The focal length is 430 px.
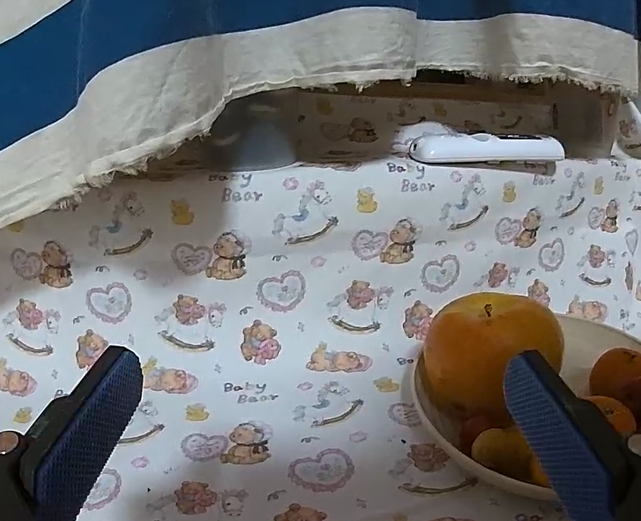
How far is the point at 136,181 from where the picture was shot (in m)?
0.281

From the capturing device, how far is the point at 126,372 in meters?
0.101

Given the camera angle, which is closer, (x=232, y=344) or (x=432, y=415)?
(x=432, y=415)

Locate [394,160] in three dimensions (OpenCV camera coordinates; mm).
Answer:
(58, -77, 327)

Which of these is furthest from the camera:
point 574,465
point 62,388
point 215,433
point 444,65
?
point 444,65

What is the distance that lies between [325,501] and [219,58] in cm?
25.0

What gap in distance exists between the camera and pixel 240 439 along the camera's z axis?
0.248m

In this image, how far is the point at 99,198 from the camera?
10.72 inches

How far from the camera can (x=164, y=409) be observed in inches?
10.70

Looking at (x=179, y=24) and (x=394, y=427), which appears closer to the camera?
(x=179, y=24)

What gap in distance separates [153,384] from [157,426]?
0.159 ft

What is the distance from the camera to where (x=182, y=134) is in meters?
0.187

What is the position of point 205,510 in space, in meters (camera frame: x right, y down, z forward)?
(-0.059, 0.131, 0.193)

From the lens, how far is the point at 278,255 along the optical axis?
31.5cm

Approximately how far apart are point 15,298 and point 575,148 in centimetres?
54.2

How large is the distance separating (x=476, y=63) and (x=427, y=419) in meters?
0.298

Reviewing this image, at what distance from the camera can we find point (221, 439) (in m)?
0.247

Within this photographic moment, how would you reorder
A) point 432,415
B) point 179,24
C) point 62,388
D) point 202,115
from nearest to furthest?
1. point 179,24
2. point 202,115
3. point 432,415
4. point 62,388

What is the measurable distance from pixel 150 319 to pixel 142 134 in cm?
17.2

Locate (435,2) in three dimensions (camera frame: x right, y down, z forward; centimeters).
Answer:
(10.3, -22.6, 32.4)

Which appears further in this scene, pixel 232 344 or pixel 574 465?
pixel 232 344

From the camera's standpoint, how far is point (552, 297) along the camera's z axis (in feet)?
1.270

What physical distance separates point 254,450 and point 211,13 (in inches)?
9.90
